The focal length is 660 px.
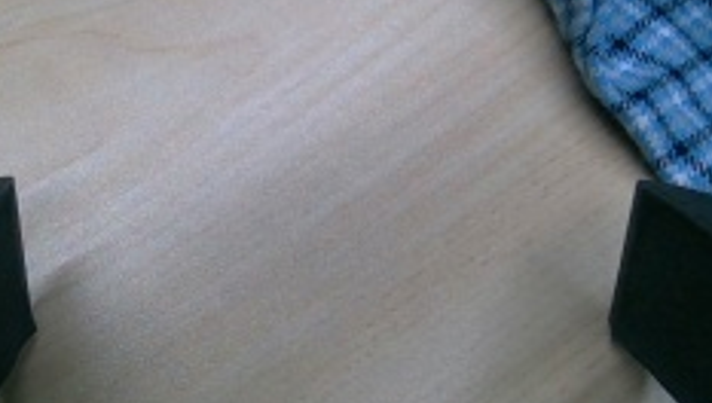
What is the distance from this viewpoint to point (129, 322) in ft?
0.32

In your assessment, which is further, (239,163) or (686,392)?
(239,163)

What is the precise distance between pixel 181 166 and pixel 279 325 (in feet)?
0.10

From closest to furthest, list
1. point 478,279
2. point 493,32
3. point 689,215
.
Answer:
point 689,215 → point 478,279 → point 493,32

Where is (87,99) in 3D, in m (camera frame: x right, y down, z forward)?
(-0.047, -0.018, 0.110)

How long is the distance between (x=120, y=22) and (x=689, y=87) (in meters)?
0.10

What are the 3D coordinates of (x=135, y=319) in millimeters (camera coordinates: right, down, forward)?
(-33, 18, 96)

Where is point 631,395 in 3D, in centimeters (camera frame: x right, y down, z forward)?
(3.8, 2.7, 10.1)

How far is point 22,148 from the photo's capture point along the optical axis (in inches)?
4.12

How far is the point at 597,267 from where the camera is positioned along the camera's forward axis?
0.11m

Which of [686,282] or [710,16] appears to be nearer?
[686,282]

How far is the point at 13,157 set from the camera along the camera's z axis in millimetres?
104

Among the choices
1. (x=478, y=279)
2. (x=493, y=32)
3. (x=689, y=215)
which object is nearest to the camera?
(x=689, y=215)

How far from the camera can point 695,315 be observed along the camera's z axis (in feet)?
0.27

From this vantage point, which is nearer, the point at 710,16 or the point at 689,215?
the point at 689,215

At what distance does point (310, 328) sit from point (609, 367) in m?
0.04

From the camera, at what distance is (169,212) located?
4.08 inches

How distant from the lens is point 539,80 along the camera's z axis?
4.84 inches

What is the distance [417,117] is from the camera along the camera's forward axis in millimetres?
117

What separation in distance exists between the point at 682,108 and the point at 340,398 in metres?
0.07

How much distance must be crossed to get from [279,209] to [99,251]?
0.096ft

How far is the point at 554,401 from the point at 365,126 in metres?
0.05

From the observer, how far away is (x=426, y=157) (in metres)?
0.11
